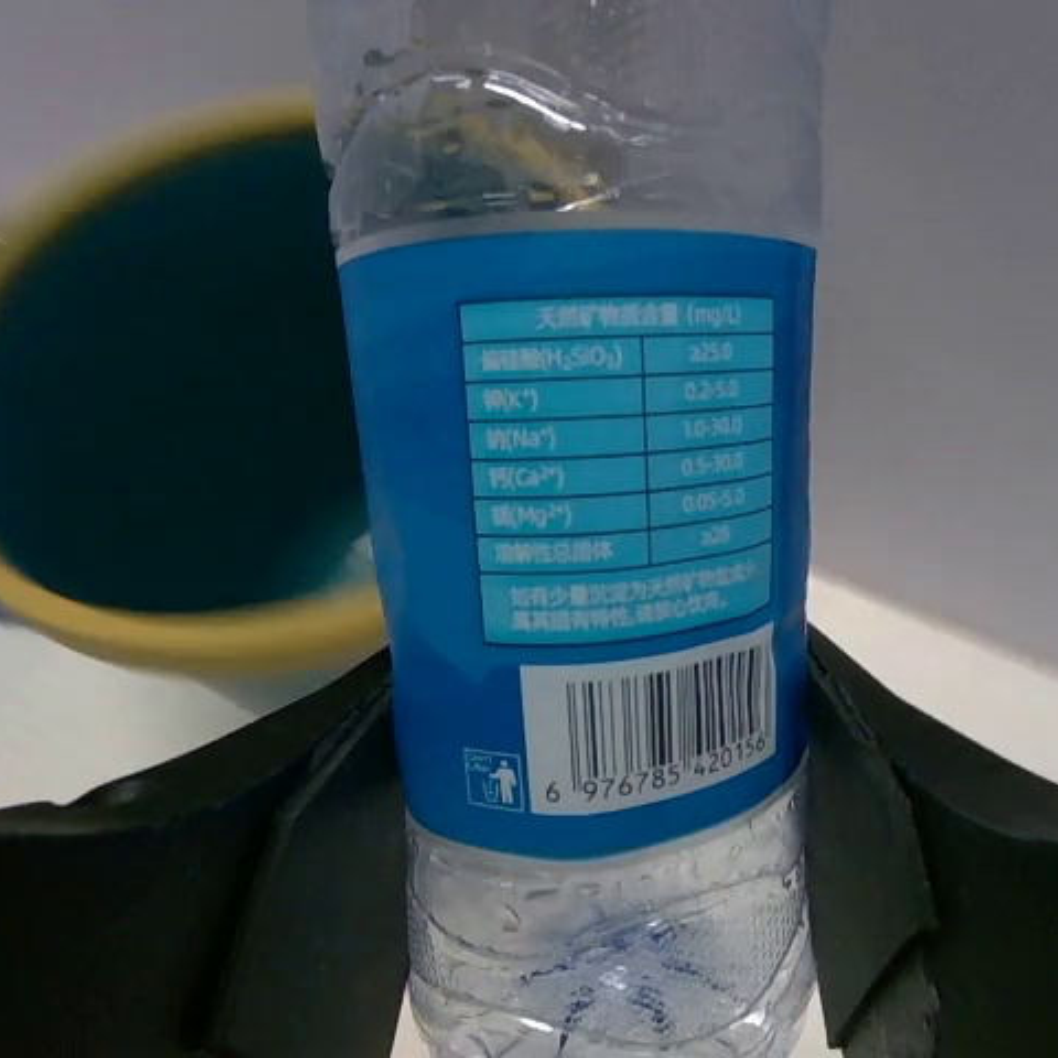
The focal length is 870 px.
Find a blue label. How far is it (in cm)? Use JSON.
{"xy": [583, 408], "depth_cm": 8.2}
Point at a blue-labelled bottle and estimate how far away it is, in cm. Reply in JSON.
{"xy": [578, 181], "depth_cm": 8.2}
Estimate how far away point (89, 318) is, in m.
0.35
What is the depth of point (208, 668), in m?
0.25
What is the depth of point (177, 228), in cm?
36.7
